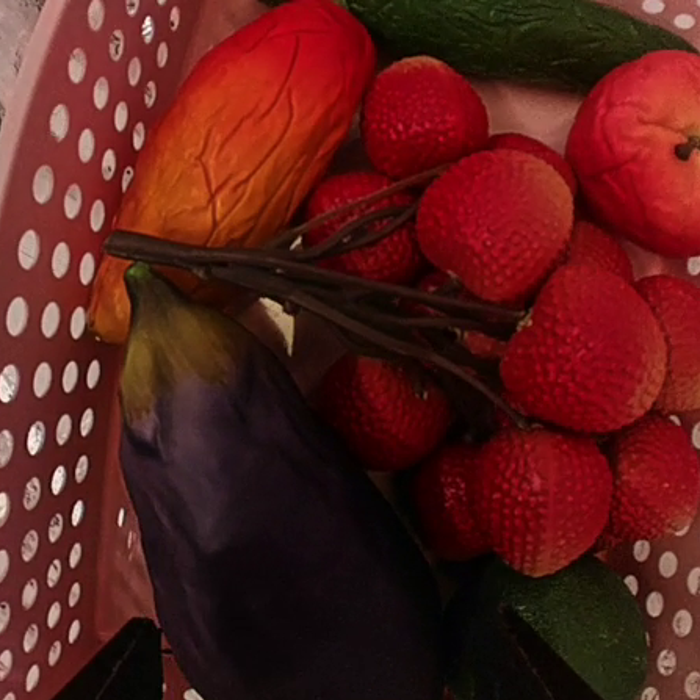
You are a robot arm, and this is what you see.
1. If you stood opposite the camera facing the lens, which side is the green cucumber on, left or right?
left
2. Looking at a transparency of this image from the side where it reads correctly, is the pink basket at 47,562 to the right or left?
left
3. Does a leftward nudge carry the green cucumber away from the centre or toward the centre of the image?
toward the centre
